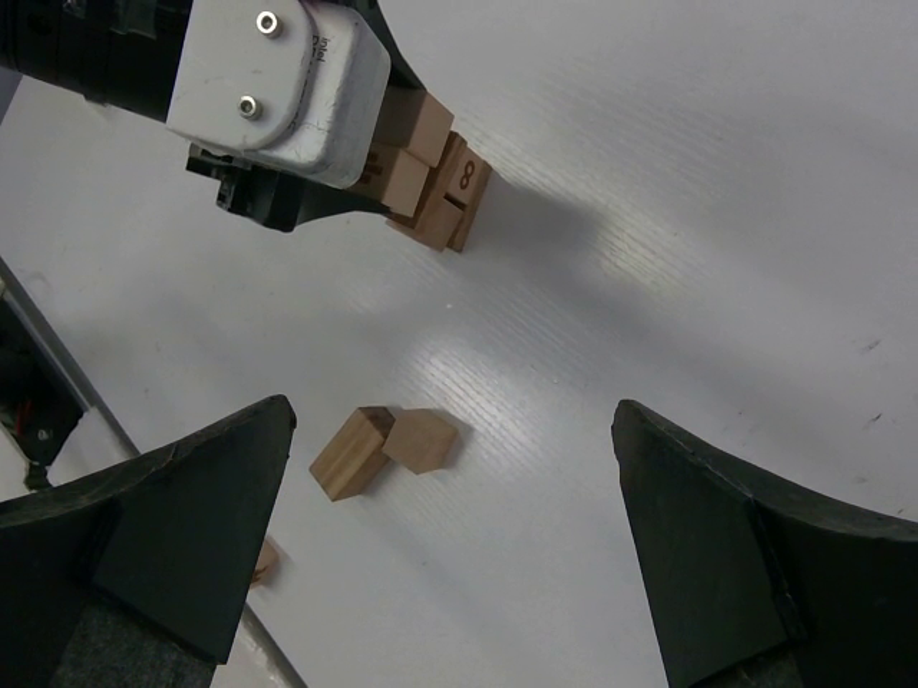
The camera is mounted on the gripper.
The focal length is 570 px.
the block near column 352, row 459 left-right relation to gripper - Left.
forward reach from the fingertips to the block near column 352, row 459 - 3.6 inches.
